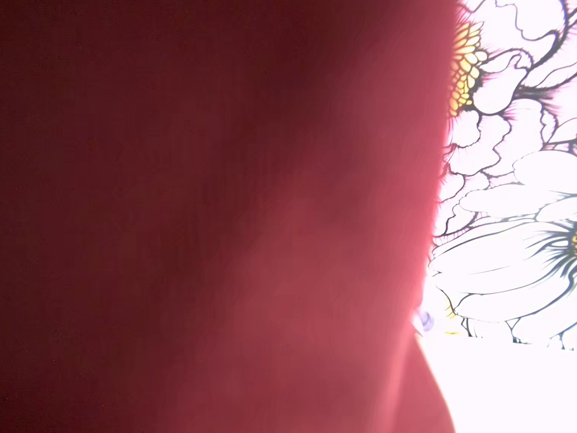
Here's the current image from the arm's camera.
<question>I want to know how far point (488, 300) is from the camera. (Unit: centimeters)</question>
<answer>Approximately 31.5 cm.</answer>
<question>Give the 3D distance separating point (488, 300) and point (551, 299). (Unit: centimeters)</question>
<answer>approx 5.3 cm</answer>
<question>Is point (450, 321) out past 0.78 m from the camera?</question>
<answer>No</answer>
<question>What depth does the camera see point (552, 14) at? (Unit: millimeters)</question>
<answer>The camera is 204 mm from point (552, 14).</answer>
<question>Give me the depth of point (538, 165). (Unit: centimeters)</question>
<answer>Looks like 24.2 cm.</answer>
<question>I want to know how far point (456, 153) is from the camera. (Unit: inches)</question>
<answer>The depth is 10.5 in.</answer>
